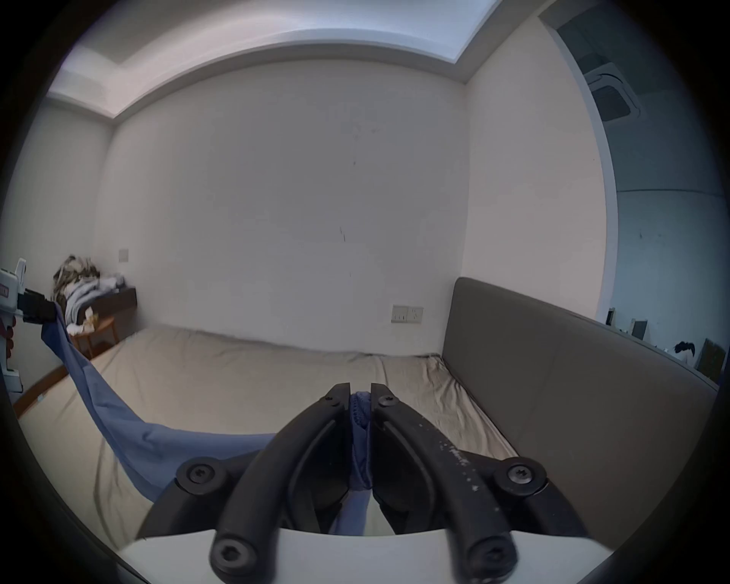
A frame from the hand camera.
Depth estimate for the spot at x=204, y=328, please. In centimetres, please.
About 113.2 centimetres from the camera.

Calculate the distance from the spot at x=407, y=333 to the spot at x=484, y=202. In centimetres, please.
roughly 83.7 centimetres

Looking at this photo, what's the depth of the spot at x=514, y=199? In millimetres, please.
About 709 millimetres.

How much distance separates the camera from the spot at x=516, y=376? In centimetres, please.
About 57.4 centimetres.

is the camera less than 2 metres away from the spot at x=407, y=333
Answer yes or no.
Yes.

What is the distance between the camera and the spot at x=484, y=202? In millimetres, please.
The camera is 932 millimetres from the spot at x=484, y=202.

